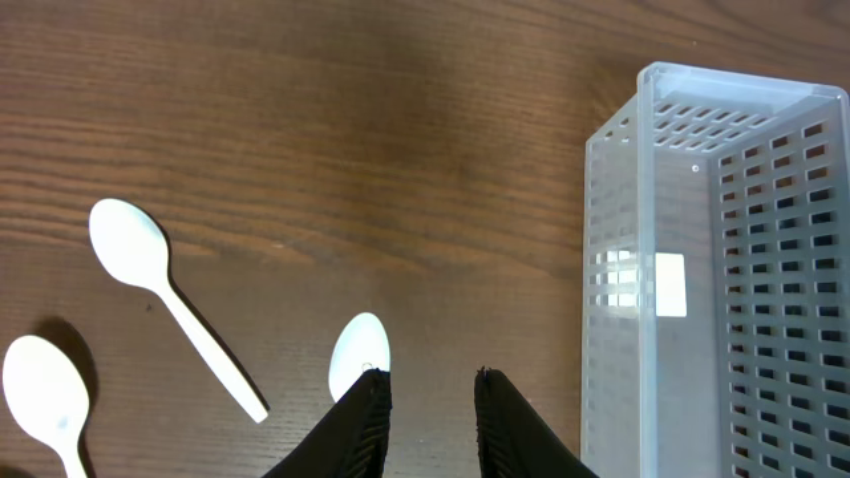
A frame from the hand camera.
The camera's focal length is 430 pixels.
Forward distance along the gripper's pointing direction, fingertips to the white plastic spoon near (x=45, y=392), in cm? 10.7 centimeters
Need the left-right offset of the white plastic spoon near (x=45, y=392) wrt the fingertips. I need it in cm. left: 21.5 centimeters
